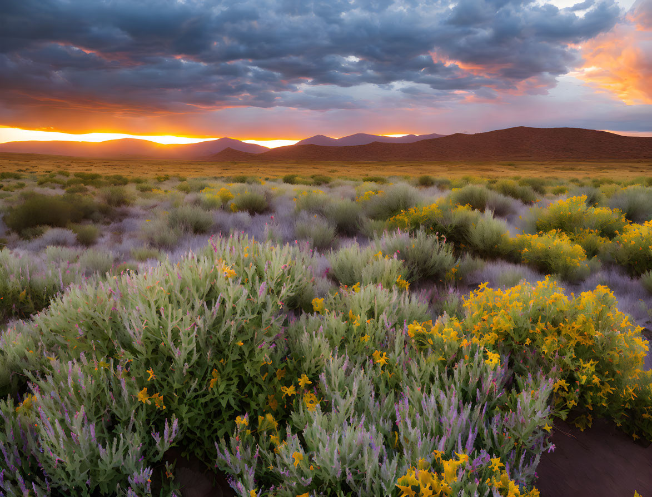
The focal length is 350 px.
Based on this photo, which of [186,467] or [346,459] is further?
[186,467]

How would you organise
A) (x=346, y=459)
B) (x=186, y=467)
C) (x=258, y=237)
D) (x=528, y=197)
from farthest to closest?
(x=528, y=197) > (x=258, y=237) > (x=186, y=467) > (x=346, y=459)

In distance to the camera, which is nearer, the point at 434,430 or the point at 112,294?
the point at 434,430

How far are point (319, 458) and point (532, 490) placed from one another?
44.9 inches

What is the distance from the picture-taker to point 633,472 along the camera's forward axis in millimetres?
2209

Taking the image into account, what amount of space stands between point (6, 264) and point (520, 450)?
233 inches

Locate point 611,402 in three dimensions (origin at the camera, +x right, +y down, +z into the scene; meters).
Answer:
(2.10, 1.13, 2.56)

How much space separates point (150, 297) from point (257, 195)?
873cm

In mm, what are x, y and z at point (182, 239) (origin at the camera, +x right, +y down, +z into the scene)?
(-3034, -182, 7348)

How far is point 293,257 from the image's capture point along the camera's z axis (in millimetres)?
4305

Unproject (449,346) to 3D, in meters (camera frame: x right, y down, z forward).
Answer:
(0.94, 0.75, 2.65)

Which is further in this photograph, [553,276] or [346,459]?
[553,276]

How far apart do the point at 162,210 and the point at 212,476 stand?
9047 millimetres

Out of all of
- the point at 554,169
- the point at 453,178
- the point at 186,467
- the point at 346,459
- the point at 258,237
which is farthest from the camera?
the point at 554,169

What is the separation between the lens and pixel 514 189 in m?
13.5

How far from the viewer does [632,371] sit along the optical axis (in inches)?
103

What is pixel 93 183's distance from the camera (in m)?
19.0

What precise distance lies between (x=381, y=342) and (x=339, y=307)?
52 cm

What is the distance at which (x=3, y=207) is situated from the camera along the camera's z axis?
9523mm

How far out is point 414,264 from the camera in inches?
198

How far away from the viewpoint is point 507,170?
41469 mm

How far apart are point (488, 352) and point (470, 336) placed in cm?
42

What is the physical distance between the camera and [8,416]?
204 centimetres
